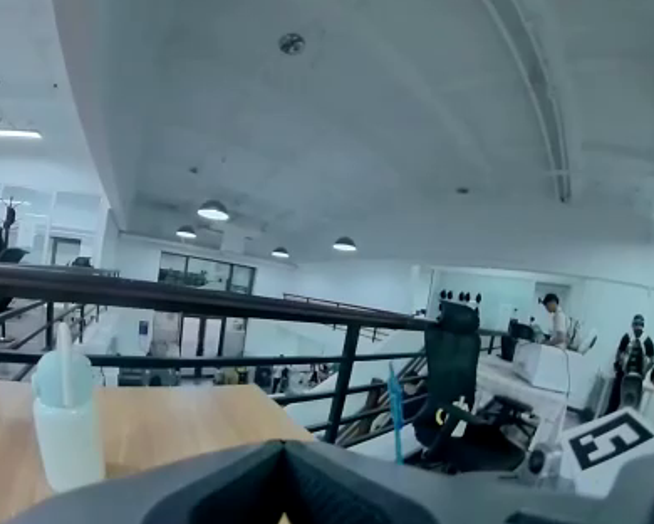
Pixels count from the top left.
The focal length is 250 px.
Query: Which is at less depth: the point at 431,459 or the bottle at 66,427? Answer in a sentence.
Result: It's the bottle at 66,427.
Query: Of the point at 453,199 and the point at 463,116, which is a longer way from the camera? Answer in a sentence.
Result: The point at 453,199 is deeper.
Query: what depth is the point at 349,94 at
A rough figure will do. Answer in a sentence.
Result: That's 3.0 m.
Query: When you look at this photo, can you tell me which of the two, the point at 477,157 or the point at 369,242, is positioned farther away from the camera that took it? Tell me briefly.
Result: The point at 369,242.
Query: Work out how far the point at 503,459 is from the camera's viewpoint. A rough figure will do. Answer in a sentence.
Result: That's 0.9 m.
